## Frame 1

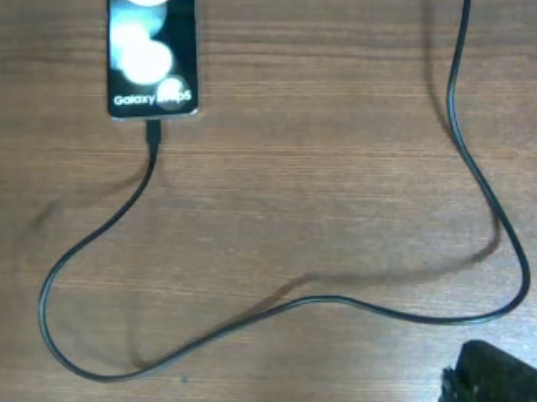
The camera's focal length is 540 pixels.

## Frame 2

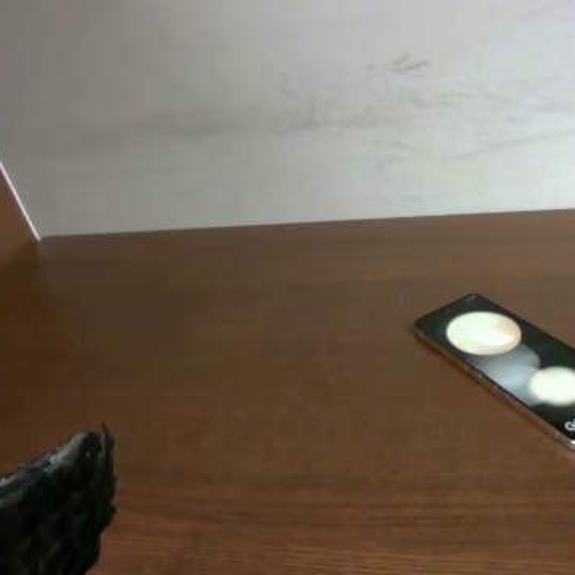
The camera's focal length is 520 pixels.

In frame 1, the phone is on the left.
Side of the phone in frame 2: right.
